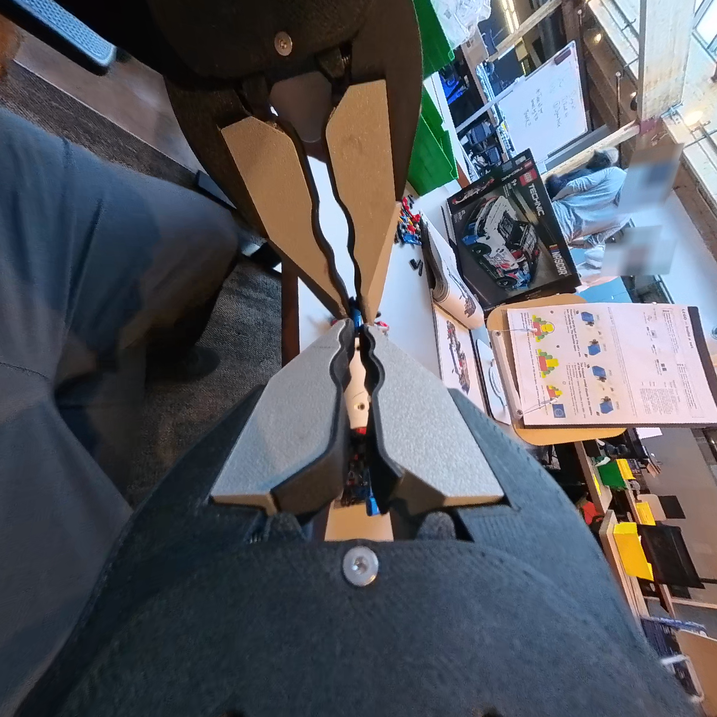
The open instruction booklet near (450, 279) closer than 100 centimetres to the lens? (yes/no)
yes

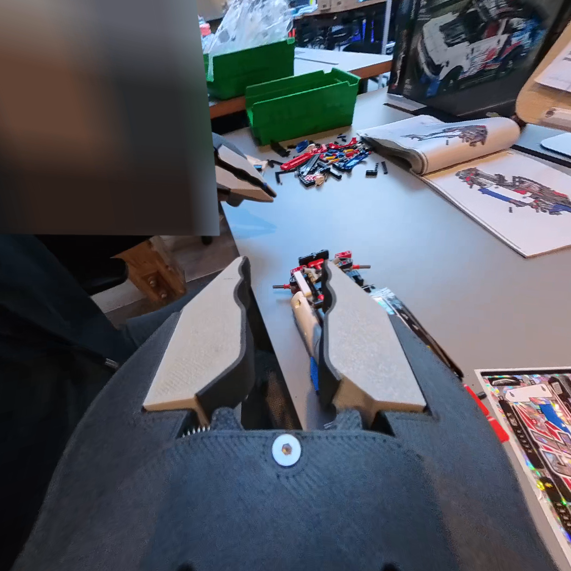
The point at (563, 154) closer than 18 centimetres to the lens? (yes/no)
no

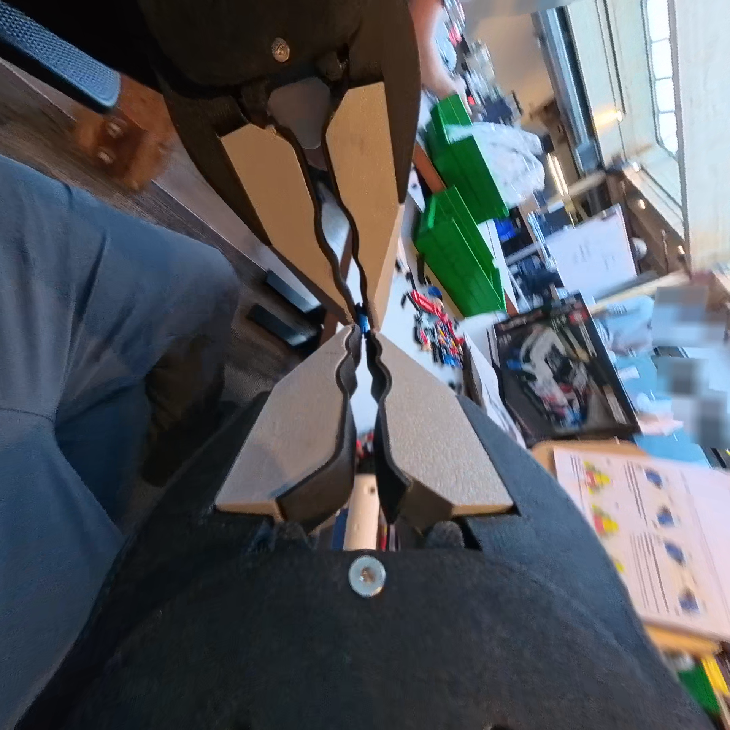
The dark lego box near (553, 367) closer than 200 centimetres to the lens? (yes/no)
yes

